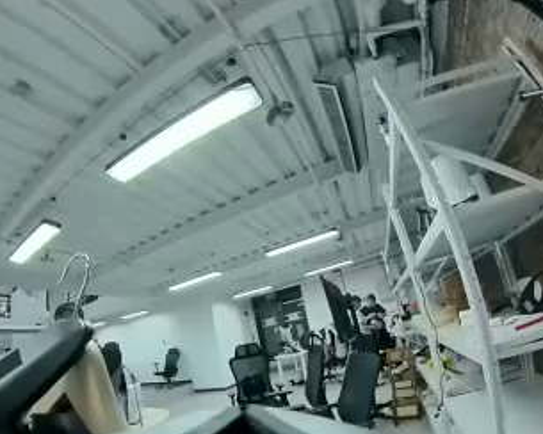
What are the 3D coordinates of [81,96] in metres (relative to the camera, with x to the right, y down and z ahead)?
(-1.314, -0.924, 1.643)

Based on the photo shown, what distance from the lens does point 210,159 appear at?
8.838 ft

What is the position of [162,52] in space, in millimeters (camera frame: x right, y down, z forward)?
(-662, -1092, 1594)

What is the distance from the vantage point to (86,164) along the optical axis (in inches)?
85.31

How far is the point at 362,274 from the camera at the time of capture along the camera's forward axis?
423.9cm

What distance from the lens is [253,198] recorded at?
134.65 inches

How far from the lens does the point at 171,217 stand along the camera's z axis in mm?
3520

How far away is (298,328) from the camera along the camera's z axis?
4205mm

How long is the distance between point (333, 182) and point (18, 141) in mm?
3375

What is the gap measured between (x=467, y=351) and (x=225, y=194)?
9.692 ft

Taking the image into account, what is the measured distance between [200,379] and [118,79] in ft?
14.028

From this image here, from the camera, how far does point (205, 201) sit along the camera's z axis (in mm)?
3397

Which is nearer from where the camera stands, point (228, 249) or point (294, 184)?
point (294, 184)

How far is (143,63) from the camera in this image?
1.617 metres

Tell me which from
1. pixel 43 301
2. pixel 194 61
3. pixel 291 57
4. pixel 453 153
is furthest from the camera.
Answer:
pixel 43 301

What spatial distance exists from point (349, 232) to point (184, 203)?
2.657 meters

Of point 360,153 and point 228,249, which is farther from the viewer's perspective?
point 228,249

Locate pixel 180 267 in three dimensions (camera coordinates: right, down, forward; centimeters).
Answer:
(-158.0, 85.3, 445.3)

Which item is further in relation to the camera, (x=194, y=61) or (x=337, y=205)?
(x=337, y=205)

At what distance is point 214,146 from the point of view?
2541mm

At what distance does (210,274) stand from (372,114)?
3.289 meters

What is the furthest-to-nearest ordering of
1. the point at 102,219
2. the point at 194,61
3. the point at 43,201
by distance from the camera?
1. the point at 102,219
2. the point at 43,201
3. the point at 194,61

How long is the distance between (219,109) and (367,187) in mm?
2779
